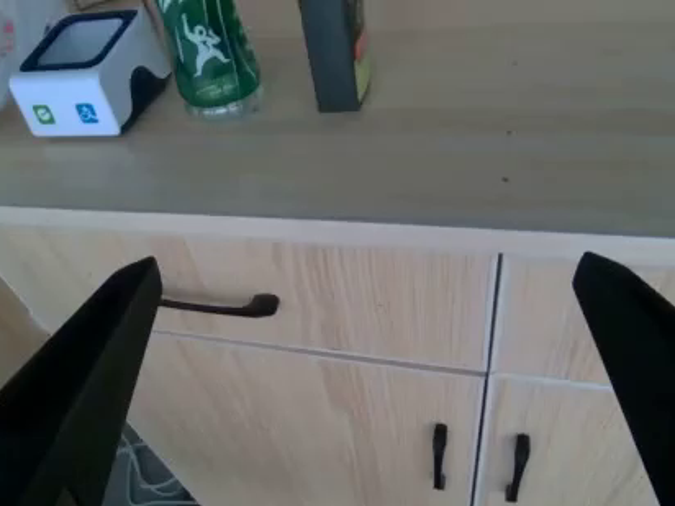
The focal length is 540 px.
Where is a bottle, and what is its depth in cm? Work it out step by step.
Location: (215, 64)
Endpoints: (175, 64), (250, 45)
Size in pixels = √((250 − 175)² + (64 − 45)²) = 77 px
True size ≈ 6.1 cm
Depth = focal length × true size / size in pixels = 540 × 6.1 / 77 = 42.8 cm
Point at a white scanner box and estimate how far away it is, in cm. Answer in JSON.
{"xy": [92, 74], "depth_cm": 42.8}
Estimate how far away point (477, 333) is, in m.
0.395
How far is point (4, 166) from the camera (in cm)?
46.2
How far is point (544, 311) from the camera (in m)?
0.370
